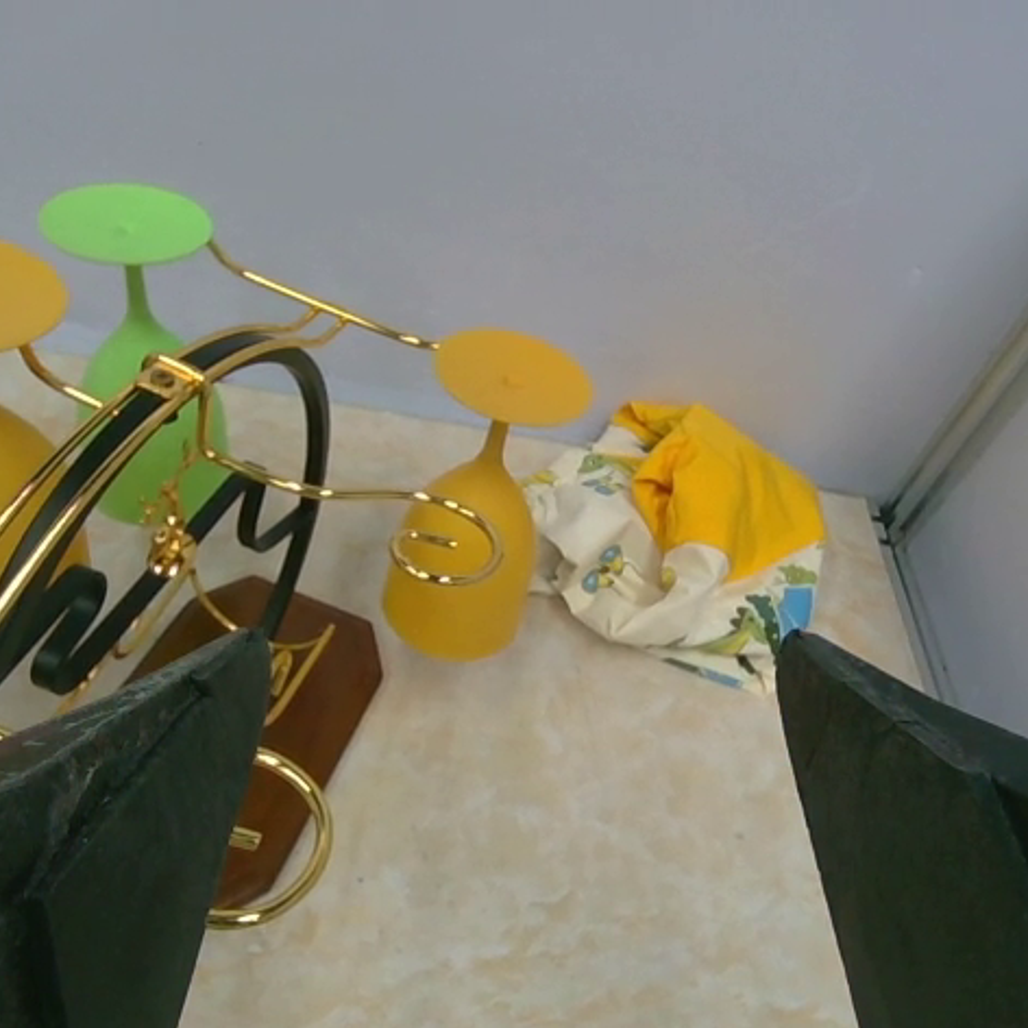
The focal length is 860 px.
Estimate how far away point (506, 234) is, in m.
0.65
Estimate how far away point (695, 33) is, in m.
0.55
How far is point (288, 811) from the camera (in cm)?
48.4
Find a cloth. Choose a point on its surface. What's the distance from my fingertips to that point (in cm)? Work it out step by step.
Where the fingertips would meet: pixel (522, 646), depth ≈ 14.9 cm
Cloth: pixel (682, 539), depth ≈ 59.2 cm
Forward = object depth − fingertip depth = 59.2 − 14.9 = 44.3 cm
Right of the fingertips ≈ 10.0 cm
Down from the fingertips ≈ -1.4 cm
Total distance = √(forward² + right² + down²) = √(44.3² + 10.0² + (-1.4)²) = 45.4 cm
